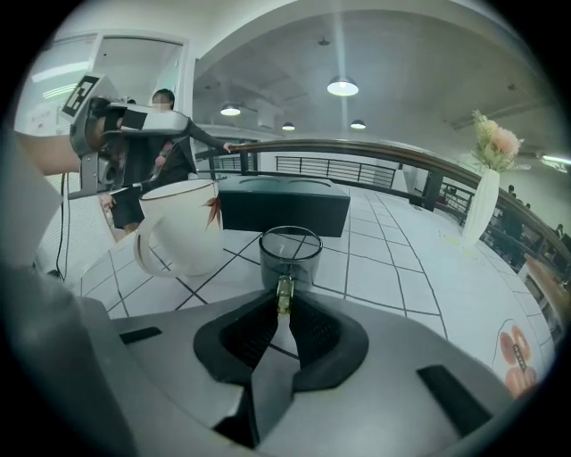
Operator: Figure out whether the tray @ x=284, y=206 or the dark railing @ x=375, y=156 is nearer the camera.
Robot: The tray
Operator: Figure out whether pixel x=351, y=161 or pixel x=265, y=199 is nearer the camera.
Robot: Pixel x=265, y=199
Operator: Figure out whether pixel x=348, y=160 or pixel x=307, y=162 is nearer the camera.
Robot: Pixel x=348, y=160
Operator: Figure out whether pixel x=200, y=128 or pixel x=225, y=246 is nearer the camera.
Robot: Pixel x=225, y=246
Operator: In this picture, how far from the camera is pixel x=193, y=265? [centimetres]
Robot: 12.0 centimeters
